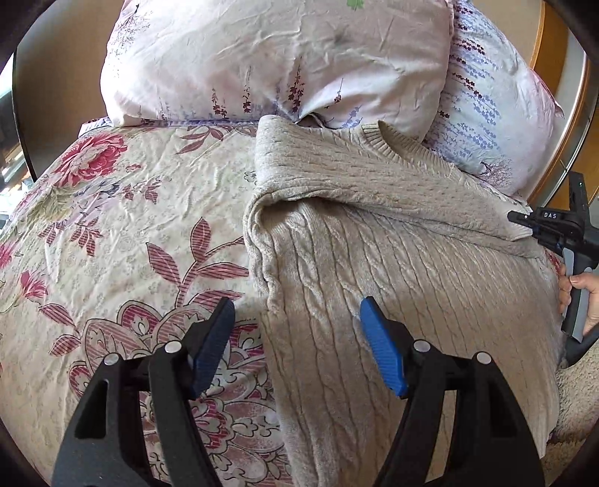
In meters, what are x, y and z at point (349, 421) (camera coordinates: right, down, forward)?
(0.025, 0.085, 0.085)

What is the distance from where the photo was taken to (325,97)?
0.246m

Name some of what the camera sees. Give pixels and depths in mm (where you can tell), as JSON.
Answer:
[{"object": "pink-white pillow", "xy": [277, 56], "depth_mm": 196}, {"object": "cable-knit sweater", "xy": [393, 270]}]

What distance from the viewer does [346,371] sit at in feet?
0.339

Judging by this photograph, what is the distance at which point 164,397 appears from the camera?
0.155 ft

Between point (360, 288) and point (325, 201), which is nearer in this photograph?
point (360, 288)

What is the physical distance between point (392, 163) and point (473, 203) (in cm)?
12.7

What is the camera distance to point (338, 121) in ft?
0.928

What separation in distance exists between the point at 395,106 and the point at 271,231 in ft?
0.835

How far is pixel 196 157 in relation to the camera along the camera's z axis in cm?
20.6

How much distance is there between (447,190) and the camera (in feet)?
0.797

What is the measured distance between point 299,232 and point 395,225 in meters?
0.096

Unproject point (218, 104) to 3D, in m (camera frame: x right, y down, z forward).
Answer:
(-0.099, -0.174, 0.233)

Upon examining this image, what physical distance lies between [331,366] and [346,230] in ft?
0.315

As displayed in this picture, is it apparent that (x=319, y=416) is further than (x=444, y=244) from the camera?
No

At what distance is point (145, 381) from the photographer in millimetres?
57

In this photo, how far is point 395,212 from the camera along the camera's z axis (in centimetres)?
19.0

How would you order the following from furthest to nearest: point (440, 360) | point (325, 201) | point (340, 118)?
1. point (340, 118)
2. point (325, 201)
3. point (440, 360)
